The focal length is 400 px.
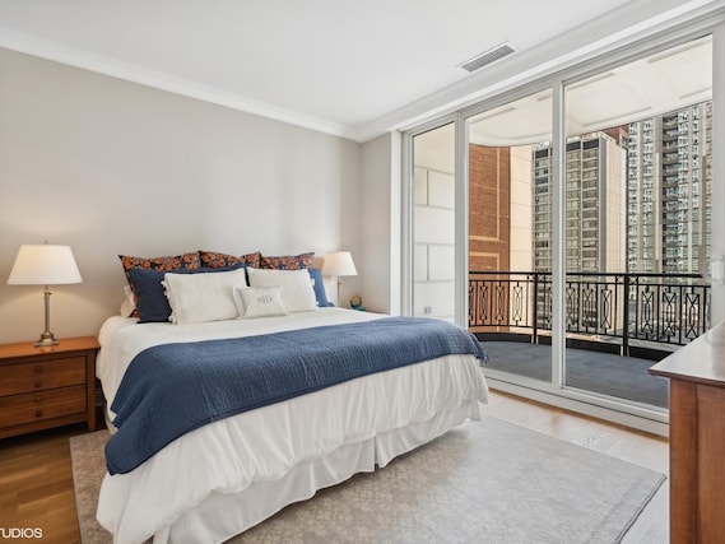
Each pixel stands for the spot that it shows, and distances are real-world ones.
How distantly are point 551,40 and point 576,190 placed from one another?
1.15 m

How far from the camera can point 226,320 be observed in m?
2.83

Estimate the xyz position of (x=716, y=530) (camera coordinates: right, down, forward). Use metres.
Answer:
(0.73, 0.54, 0.87)

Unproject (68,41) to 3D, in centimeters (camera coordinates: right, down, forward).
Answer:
(-208, -162, 275)

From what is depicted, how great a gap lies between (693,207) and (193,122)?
3.85 metres

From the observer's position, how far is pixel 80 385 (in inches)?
100

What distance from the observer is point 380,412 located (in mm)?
2066

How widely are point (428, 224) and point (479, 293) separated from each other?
3.31 ft

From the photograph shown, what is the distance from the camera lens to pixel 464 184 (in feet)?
12.9

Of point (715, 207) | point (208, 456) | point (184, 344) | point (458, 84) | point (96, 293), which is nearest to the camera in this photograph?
point (208, 456)

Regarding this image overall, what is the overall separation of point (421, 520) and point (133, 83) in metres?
3.65

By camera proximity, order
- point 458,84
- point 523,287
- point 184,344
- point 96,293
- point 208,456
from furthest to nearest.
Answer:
point 523,287, point 458,84, point 96,293, point 184,344, point 208,456

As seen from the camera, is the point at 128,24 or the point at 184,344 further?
the point at 128,24

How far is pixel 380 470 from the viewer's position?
7.11 feet

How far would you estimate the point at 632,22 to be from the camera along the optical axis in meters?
2.58

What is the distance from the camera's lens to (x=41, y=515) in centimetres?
174

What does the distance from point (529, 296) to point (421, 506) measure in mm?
3201

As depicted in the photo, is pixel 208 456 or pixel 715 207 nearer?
pixel 208 456

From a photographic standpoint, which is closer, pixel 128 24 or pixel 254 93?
pixel 128 24

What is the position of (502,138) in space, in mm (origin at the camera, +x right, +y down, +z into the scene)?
(1433, -1374, 4213)

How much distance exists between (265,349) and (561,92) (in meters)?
2.98

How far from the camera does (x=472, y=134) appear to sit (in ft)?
13.7

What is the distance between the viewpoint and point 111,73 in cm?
307
